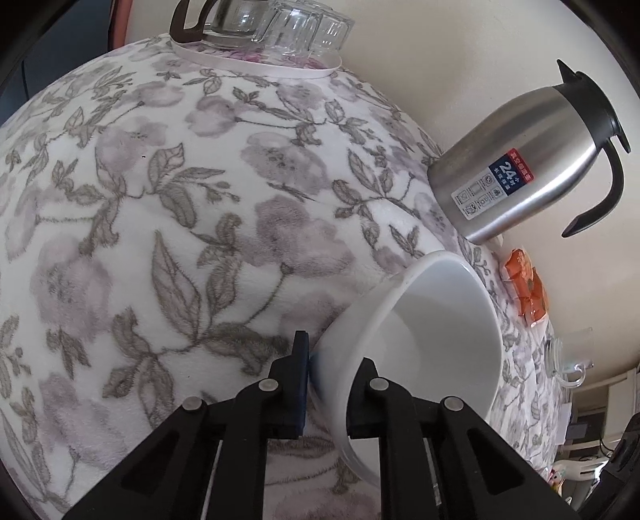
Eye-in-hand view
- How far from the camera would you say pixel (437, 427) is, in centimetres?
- Roughly 6.2 centimetres.
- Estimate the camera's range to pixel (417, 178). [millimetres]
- Roughly 252 millimetres.
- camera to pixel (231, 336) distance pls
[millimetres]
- Roughly 122 millimetres.
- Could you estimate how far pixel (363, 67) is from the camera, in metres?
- Roughly 0.308 metres.
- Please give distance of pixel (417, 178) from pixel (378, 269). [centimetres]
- Roughly 15.0 centimetres.
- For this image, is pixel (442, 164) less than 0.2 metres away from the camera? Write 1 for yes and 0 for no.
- 0
